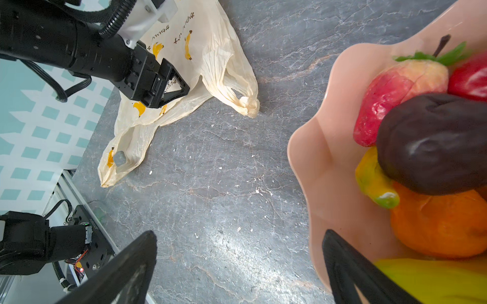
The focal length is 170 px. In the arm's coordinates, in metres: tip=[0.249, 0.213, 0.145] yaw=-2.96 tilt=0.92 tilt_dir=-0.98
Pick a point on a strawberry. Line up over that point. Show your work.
Strawberry: at (390, 99)
Where the gripper would land: (292, 229)
Error right in the picture ≈ 0.102 m
Error up in the picture ≈ 0.097 m
Picture right, in the arm's axes = (cos(yaw), sin(yaw)) = (cos(-2.96), sin(-2.96)) = (-0.984, -0.181)
Picture up, in the arm's axes = (-sin(yaw), cos(yaw)) = (0.181, -0.984)
Move = error right × picture right + error up × picture up = 0.102 × (-0.984, -0.181) + 0.097 × (0.181, -0.984) = (-0.083, -0.114) m
New position = tip + move = (0.249, 0.213) + (-0.083, -0.114) = (0.166, 0.099) m
Length of the move = √((-0.083)² + (-0.114)²) = 0.141 m
Lined up before the move (within 0.02 m)? 0.141 ≥ 0.02, so no
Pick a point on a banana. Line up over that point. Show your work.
Banana: at (374, 178)
Where the gripper would land: (292, 229)
Error right in the picture ≈ 0.082 m
Error up in the picture ≈ 0.042 m
Picture right, in the arm's axes = (cos(yaw), sin(yaw)) = (cos(-2.96), sin(-2.96)) = (-0.984, -0.181)
Picture up, in the arm's axes = (-sin(yaw), cos(yaw)) = (0.181, -0.984)
Move = error right × picture right + error up × picture up = 0.082 × (-0.984, -0.181) + 0.042 × (0.181, -0.984) = (-0.073, -0.056) m
New position = tip + move = (0.249, 0.213) + (-0.073, -0.056) = (0.176, 0.157) m
Length of the move = √((-0.073)² + (-0.056)²) = 0.092 m
Lined up before the move (within 0.02 m)? 0.092 ≥ 0.02, so no
